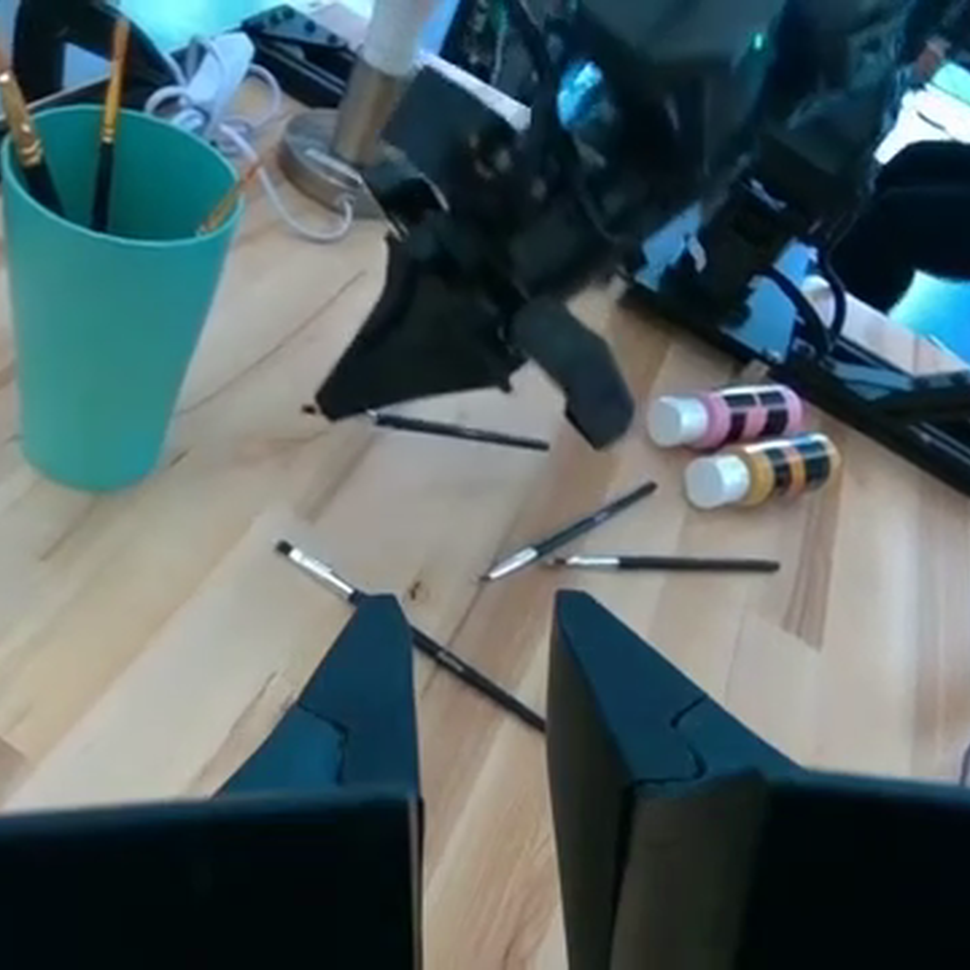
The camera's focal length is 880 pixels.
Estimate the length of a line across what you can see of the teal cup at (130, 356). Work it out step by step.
Physical size ≈ 13.1 cm
Edges: (117, 139), (138, 480)
Apparent size = sqrt((138 - 117)^2 + (480 - 139)^2) = 342 px
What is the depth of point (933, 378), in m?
0.557
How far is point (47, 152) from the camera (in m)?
0.295
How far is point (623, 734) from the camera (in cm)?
7.2
